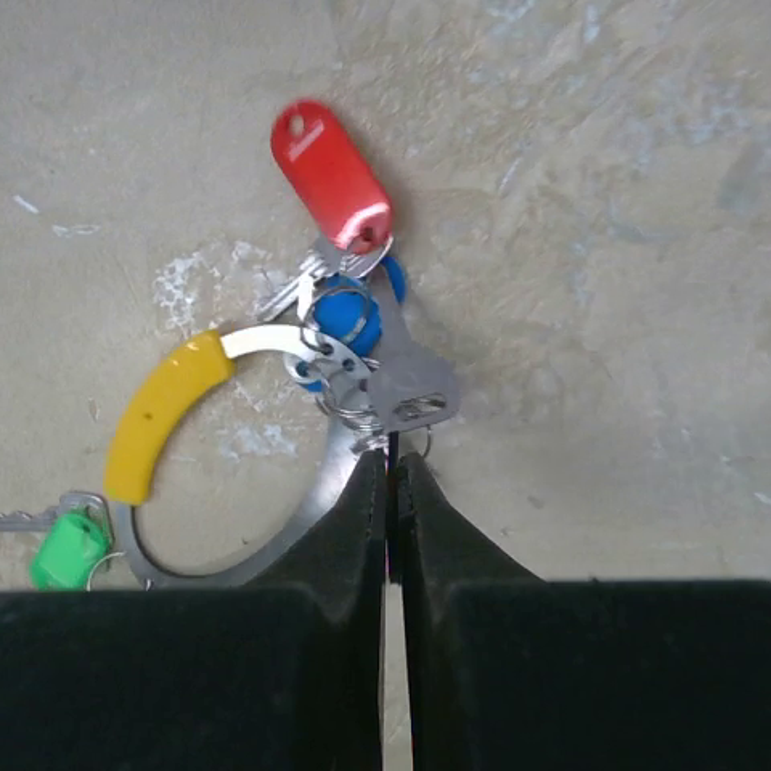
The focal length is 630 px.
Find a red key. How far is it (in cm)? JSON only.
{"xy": [333, 174], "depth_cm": 17.7}
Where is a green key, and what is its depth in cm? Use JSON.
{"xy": [73, 551], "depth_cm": 24.0}
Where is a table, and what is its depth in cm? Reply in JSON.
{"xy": [675, 241], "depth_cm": 17.8}
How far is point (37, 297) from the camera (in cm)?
21.9
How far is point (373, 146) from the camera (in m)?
0.185
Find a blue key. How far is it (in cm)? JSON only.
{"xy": [354, 315], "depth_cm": 18.9}
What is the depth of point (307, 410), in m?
0.214
